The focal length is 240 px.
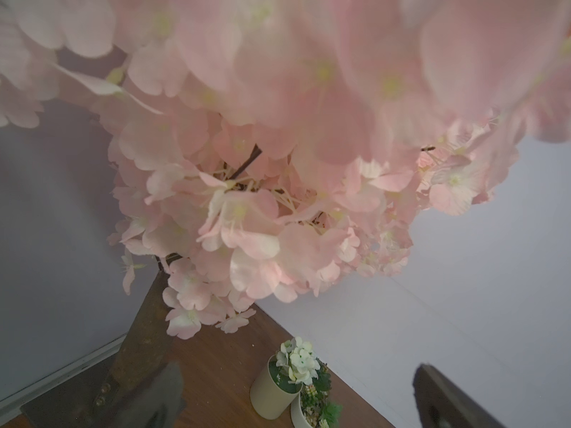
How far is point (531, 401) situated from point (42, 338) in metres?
0.95

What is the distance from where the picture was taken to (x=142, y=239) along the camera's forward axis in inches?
6.50

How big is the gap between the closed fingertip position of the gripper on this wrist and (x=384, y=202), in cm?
6.9

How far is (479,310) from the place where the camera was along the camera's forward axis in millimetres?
541

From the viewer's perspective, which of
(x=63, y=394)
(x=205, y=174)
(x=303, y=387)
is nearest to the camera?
(x=205, y=174)

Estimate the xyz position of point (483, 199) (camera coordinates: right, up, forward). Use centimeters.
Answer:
(12.5, 0.9, 14.8)

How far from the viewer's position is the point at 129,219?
177 millimetres

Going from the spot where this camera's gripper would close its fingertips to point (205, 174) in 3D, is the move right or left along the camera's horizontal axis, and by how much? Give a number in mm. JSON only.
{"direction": "left", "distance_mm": 32}

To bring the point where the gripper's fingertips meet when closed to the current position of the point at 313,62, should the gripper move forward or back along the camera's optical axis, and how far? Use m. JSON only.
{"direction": "back", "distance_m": 0.034}

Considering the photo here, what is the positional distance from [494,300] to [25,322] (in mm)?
835

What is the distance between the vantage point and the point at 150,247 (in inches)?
6.50

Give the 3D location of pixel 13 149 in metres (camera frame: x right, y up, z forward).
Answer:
(-0.218, 0.048, 0.206)

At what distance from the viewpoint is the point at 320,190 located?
0.294 feet

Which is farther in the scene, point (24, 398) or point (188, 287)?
point (24, 398)

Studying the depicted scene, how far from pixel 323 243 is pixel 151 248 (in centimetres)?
12.8

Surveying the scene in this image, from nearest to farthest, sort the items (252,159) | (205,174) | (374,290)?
(205,174), (252,159), (374,290)

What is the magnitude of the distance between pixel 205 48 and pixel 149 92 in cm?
3.9

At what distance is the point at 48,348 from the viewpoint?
1.083 ft

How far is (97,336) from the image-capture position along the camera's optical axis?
1.293ft

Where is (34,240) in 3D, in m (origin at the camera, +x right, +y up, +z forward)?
(-0.252, -0.026, 0.251)

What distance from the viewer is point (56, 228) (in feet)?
0.85

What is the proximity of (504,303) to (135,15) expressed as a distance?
2.472 feet

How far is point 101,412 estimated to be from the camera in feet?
0.98

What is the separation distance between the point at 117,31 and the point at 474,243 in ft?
2.24

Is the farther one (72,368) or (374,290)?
(374,290)

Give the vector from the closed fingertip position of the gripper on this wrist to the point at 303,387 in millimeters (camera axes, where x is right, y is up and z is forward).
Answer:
(32, -266, 363)

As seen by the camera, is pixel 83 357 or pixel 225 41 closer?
pixel 225 41
